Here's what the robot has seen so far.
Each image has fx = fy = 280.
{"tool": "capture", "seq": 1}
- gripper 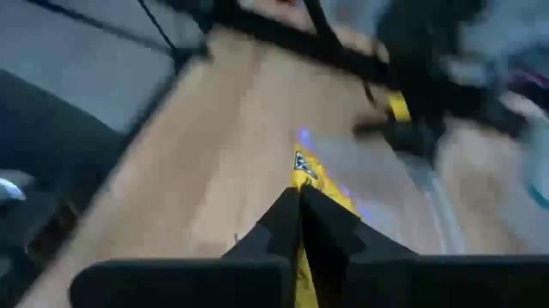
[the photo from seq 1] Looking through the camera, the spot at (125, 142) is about 13.3 inches away.
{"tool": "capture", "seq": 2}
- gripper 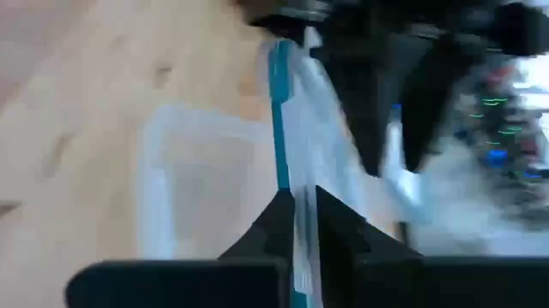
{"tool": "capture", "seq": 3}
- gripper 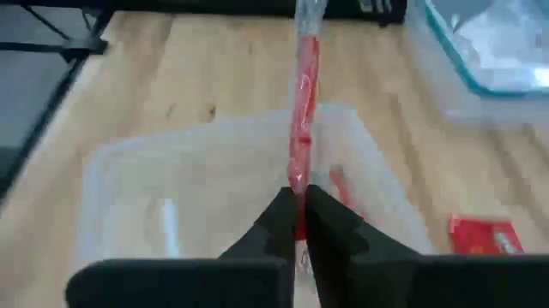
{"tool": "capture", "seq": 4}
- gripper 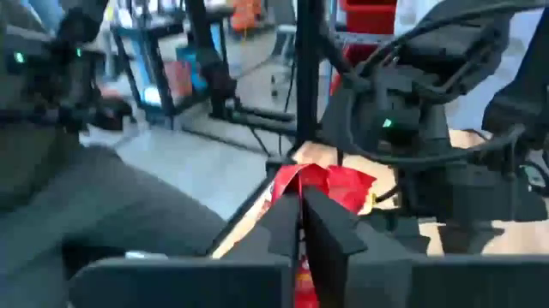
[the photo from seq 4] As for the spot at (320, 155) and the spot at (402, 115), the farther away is the spot at (320, 155).
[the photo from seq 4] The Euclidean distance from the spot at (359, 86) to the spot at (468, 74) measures 3.6 inches.
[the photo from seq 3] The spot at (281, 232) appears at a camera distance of 2.7 inches.
